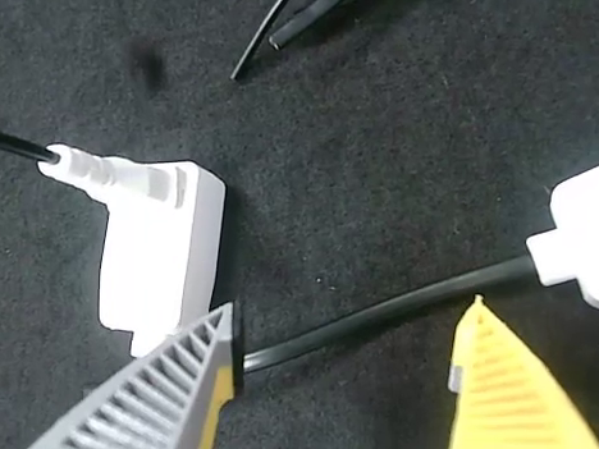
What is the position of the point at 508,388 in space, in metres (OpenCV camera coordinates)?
(0.033, 0.026, 0.096)

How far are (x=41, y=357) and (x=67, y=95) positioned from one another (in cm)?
9.4

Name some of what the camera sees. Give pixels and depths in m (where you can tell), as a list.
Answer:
- black cable (383, 316)
- white plug (159, 259): 0.158 m

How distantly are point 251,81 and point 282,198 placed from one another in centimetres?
4.2

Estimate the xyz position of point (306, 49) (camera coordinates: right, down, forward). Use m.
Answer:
(0.002, -0.054, 0.180)

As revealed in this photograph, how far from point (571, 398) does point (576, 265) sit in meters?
0.031

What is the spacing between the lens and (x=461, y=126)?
0.158m

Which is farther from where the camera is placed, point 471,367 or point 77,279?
point 77,279

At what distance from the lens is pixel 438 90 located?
0.532 ft

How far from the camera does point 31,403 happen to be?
0.183 m

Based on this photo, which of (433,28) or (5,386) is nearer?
(433,28)

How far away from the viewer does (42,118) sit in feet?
0.691

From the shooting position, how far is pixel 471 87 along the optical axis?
0.159m

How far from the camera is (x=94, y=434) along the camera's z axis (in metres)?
0.086

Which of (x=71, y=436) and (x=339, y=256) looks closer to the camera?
(x=71, y=436)

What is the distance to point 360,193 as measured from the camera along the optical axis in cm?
16.2

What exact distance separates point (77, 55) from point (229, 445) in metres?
0.149

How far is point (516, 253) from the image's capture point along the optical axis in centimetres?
14.5
